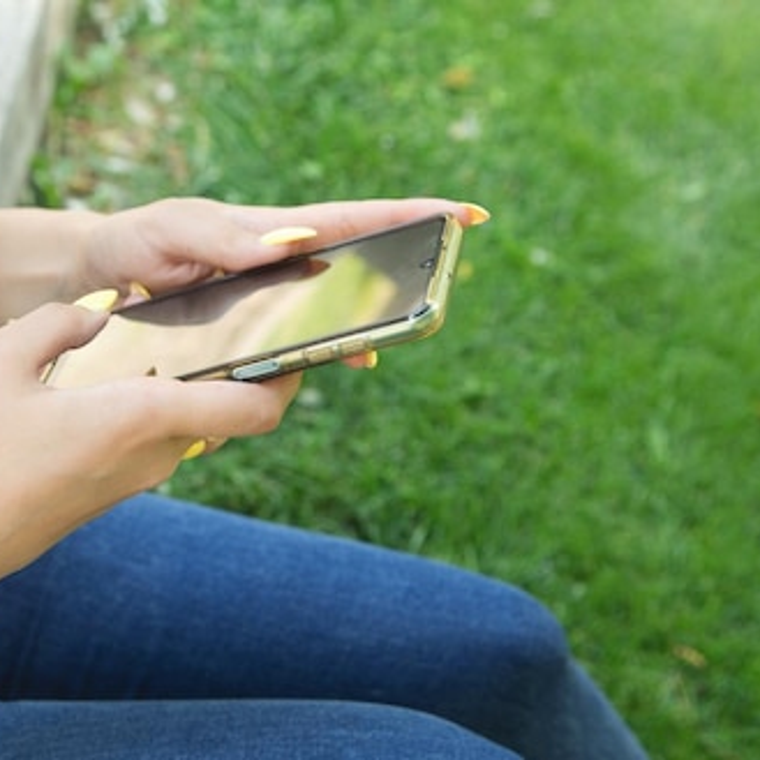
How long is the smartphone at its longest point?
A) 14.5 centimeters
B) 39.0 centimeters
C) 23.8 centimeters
A)
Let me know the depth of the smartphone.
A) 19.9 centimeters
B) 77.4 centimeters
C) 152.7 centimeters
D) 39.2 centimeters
B)
